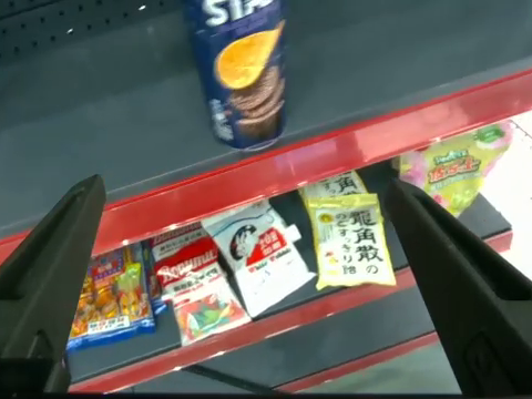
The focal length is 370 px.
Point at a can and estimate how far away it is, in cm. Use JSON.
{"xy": [236, 27], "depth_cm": 22.9}
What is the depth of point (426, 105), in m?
0.315
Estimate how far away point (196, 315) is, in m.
0.647
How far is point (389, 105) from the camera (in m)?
0.310
